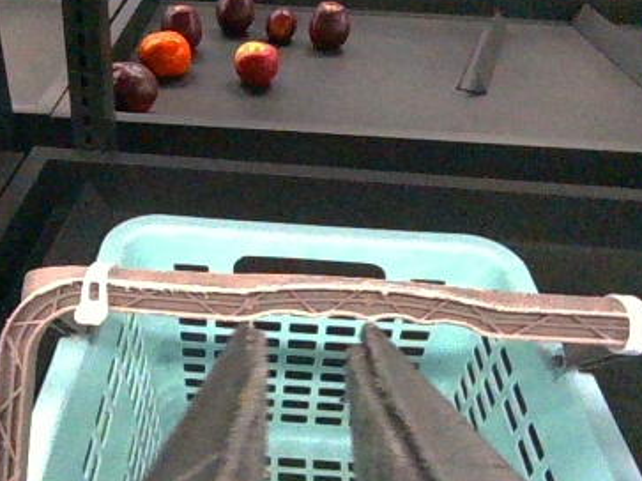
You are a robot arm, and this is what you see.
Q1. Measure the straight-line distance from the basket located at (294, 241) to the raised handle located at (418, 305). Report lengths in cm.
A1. 22.2 centimeters

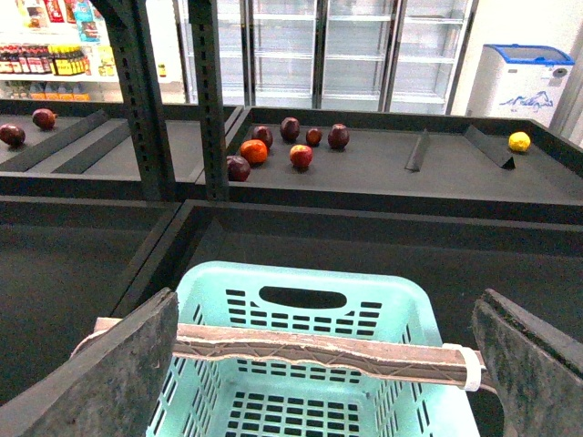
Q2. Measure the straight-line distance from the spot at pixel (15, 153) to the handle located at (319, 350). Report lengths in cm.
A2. 144.2 centimeters

